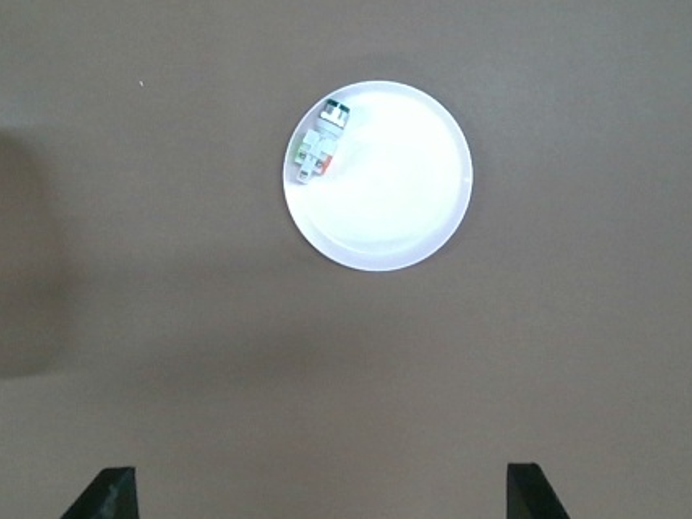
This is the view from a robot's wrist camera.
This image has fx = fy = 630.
From the viewpoint of this photo, the pink plate near (386, 188) is 24.5 inches away.
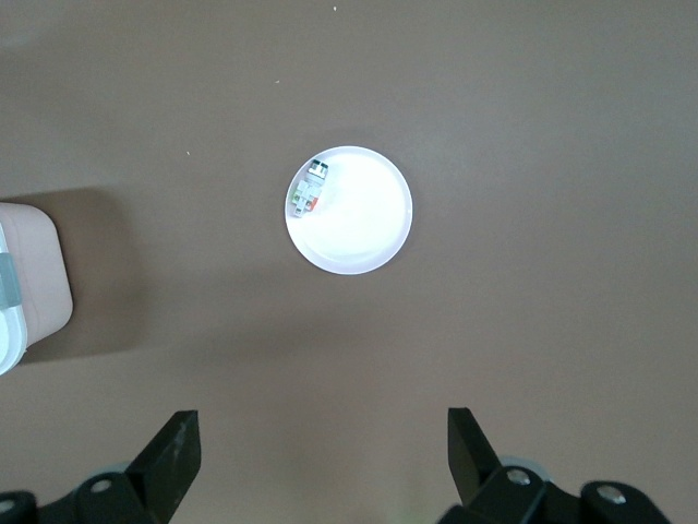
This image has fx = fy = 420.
From the viewpoint of this photo, point (180, 286) is 25.5 inches away.
